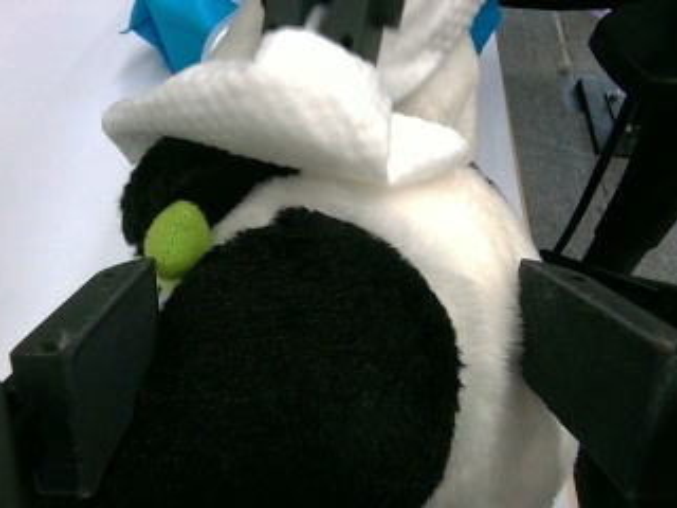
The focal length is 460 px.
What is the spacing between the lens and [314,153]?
0.093 meters

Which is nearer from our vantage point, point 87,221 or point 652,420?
point 652,420

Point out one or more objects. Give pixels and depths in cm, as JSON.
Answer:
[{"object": "wipe", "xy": [301, 109], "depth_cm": 8.7}]

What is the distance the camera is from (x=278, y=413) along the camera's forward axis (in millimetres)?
92

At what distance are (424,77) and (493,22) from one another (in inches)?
8.75

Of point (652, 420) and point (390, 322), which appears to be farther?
point (390, 322)

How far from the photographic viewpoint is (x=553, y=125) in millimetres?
1326

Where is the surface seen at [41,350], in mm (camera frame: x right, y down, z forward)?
(-40, 13, 58)

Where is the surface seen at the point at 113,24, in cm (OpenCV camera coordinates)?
(-17.6, -17.9, 34.1)

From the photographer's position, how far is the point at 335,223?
4.27 inches

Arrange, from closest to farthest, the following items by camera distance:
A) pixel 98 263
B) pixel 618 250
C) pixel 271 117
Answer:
pixel 271 117 → pixel 98 263 → pixel 618 250

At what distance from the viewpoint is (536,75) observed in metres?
1.437

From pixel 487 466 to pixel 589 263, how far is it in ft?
1.563

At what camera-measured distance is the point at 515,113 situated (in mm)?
1345

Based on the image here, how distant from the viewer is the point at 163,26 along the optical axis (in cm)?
27.1

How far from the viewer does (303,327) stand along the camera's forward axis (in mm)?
99

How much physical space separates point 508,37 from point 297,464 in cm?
171.4

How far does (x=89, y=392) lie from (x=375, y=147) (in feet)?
0.221
